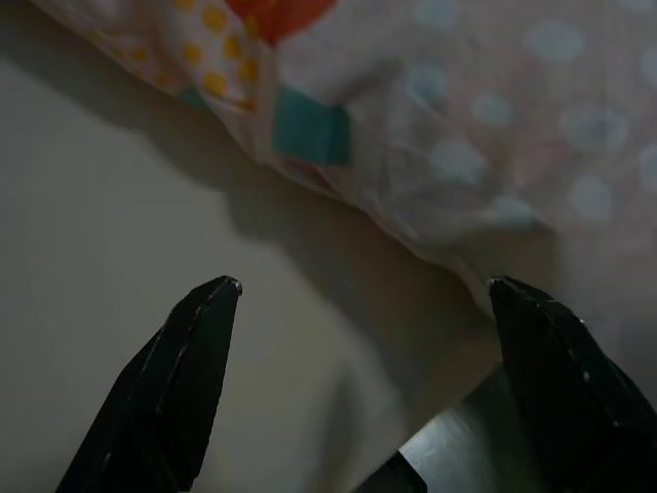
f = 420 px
From the camera's viewpoint, the closer of the surface at (316, 48) and the surface at (89, 452) is the surface at (89, 452).
The surface at (162, 359) lies at roughly 8 cm from the camera.
From the surface at (622, 426) to the surface at (89, 452) it is 8 cm.
The photo places the surface at (474, 160) at a depth of 13 cm.
